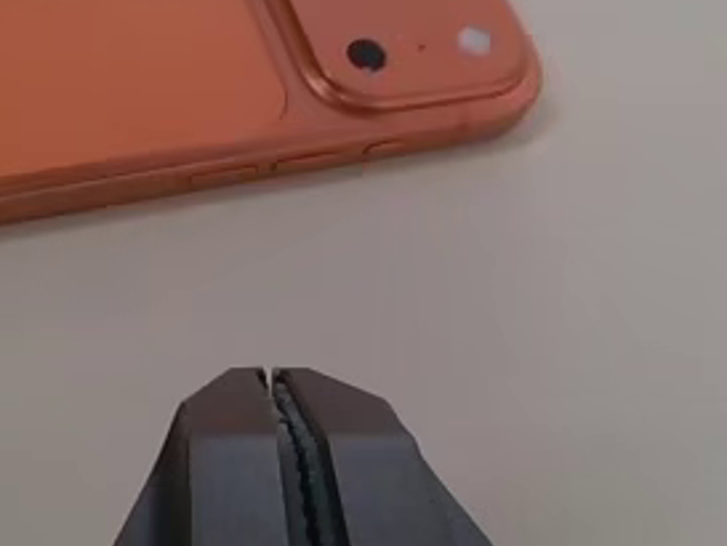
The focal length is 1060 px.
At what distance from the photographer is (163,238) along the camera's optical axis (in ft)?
0.549

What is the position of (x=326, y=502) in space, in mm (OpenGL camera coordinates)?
(-3, -16, -73)

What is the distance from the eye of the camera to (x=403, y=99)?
0.184 meters

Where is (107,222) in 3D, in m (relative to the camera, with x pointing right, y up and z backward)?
(-0.041, 0.008, -0.165)

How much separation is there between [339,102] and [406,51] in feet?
0.055

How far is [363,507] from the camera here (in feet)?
0.234

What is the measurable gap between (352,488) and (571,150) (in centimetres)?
14.3

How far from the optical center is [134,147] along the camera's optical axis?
162 millimetres

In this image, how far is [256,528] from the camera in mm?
69

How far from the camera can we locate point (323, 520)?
0.071m

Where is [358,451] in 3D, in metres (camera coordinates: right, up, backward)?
(0.000, -0.013, -0.076)

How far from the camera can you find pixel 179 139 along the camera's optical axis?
166 mm

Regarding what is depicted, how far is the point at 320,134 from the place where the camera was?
6.97 inches

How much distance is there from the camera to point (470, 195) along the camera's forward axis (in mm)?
192
